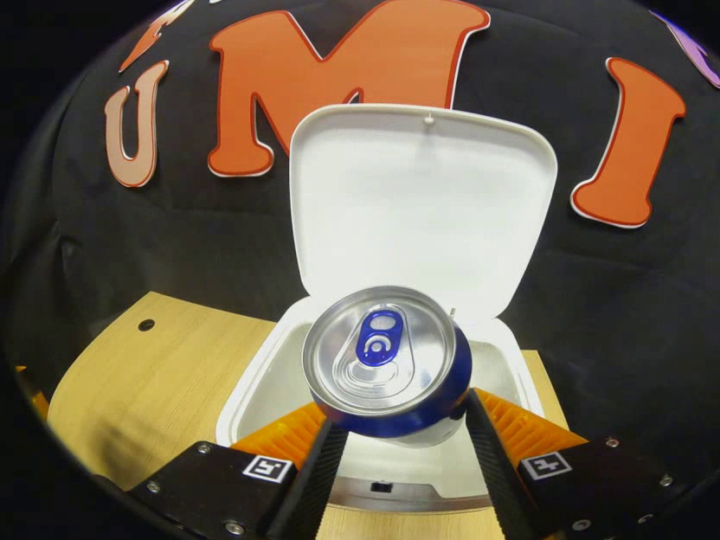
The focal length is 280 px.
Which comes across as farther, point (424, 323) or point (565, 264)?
point (565, 264)

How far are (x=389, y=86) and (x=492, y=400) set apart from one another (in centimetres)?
31.2

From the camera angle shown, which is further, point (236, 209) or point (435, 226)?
point (236, 209)

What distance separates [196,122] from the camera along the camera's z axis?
0.29 m

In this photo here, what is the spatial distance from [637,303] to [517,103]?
0.44 metres

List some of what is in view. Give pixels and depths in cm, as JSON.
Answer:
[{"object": "lid", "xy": [422, 208], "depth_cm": 18.2}, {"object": "open bin", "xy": [262, 395], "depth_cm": 15.8}, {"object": "pop can", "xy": [388, 360], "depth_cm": 9.4}]

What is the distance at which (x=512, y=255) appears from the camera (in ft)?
0.61

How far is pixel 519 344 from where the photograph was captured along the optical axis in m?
0.45

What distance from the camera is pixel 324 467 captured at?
0.08m

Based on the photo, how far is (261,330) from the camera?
20.41 inches

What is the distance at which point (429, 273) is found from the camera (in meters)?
0.21

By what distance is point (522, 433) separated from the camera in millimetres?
78

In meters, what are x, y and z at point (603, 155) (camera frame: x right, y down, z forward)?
(0.280, -0.162, 0.204)

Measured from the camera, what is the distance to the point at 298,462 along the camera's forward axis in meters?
0.08

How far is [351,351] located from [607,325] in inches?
20.92

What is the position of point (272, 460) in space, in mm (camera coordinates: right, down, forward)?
(-33, 72, 69)

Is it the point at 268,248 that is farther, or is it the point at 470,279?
the point at 268,248

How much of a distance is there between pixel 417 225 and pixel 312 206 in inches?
3.09
